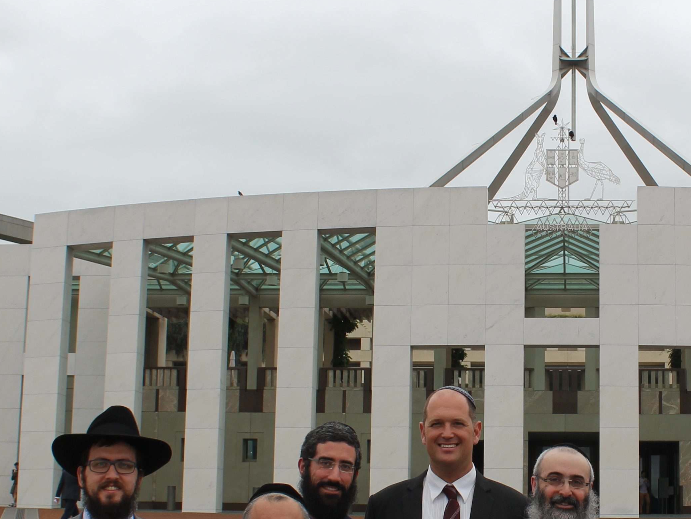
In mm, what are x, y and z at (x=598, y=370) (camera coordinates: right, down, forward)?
(7654, 3360, 31549)

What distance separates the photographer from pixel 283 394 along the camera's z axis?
1177 inches

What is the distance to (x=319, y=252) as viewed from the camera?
104 feet

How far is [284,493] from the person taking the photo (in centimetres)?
396

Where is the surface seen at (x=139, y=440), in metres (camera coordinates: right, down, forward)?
(-0.78, 0.70, 4.28)

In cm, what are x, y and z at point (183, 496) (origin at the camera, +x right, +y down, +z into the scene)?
(-442, 662, 3058)

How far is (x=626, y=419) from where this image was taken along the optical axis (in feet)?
89.1

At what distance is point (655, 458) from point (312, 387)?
41.1 ft

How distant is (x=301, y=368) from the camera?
97.9 feet

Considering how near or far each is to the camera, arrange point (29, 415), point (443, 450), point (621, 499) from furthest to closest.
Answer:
point (29, 415) > point (621, 499) > point (443, 450)

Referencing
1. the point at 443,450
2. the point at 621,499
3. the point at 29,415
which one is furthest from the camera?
the point at 29,415

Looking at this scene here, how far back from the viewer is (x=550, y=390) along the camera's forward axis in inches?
1390

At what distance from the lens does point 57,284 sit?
34282 millimetres

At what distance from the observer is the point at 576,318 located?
27464mm

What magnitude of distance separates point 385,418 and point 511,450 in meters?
3.49

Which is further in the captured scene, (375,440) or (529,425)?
(529,425)

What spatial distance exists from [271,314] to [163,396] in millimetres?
7056

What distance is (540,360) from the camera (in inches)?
1449

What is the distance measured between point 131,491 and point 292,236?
26.5 m

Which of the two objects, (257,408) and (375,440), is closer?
(375,440)

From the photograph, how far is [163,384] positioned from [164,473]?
10.1ft

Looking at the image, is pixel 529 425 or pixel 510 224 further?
pixel 529 425

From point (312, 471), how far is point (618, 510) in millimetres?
24638
